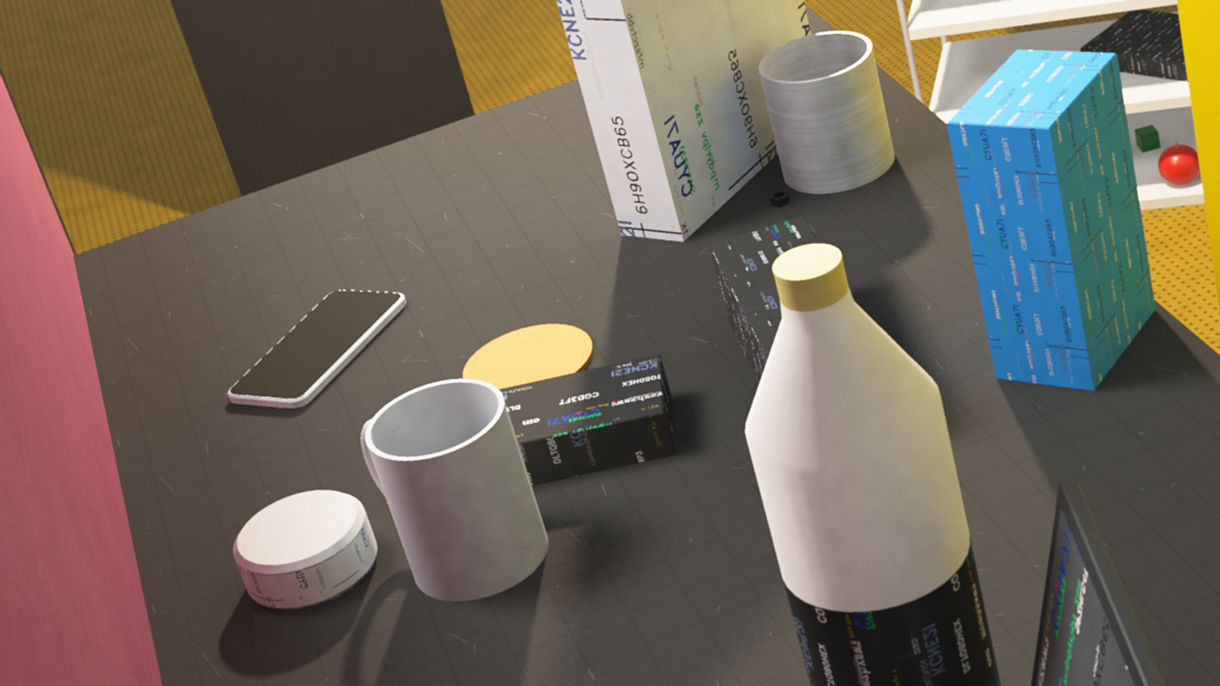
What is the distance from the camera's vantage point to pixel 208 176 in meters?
4.449

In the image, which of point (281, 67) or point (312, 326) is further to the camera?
point (281, 67)

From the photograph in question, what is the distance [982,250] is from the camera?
143.0cm

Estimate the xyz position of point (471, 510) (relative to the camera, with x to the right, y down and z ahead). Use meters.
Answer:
(-0.081, 0.098, 1.384)

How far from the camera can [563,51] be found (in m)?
4.547

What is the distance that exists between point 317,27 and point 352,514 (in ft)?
8.780

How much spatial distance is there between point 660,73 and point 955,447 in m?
0.408

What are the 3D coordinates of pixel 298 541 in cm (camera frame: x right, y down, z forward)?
(-19.1, 12.1, 145.1)

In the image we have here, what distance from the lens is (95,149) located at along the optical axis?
4707mm

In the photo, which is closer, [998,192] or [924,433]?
[924,433]

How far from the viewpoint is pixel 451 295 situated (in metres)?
1.759

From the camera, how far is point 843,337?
1.015 meters

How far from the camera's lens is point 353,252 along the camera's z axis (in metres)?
1.865

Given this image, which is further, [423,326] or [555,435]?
[423,326]

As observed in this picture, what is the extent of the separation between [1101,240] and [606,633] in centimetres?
38.2

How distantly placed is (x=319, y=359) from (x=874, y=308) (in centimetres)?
40.5

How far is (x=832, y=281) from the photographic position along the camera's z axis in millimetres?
1007
